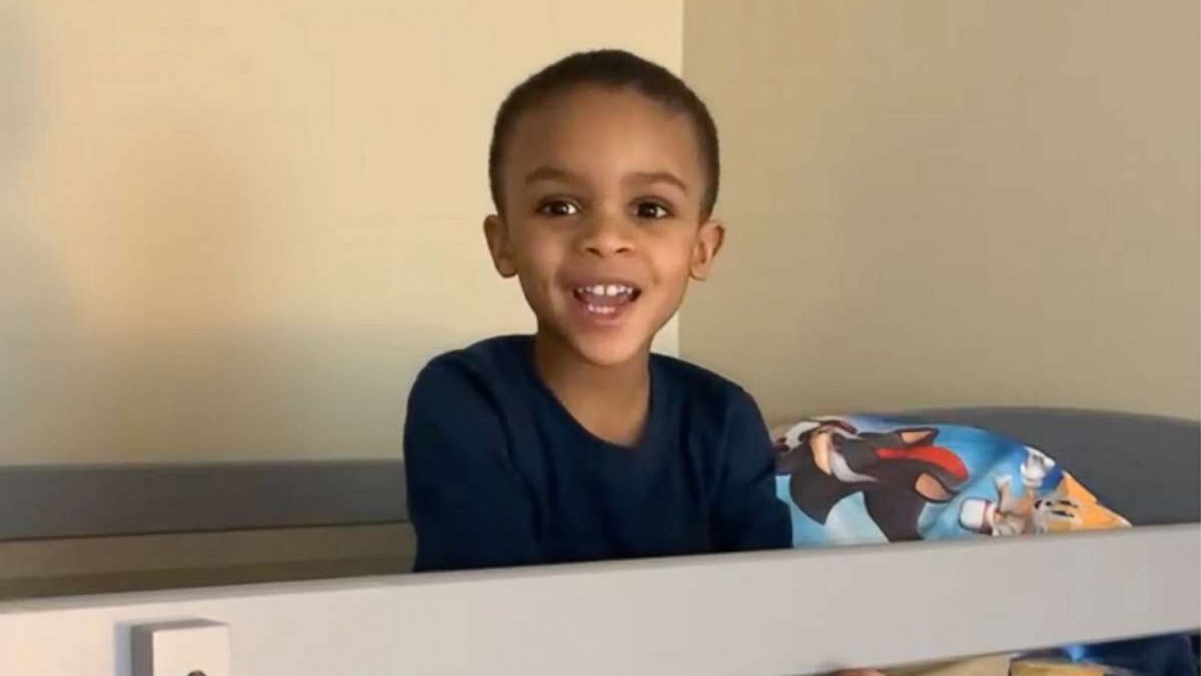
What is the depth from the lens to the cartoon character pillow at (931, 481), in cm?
103.2
